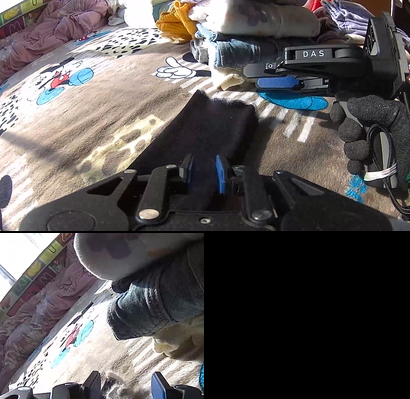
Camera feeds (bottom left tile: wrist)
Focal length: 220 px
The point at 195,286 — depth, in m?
0.14 m
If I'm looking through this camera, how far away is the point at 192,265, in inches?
6 in
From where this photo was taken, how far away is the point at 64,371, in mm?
464 mm
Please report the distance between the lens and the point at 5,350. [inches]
57 in
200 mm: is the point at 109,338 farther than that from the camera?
yes
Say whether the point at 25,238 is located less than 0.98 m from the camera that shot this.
no
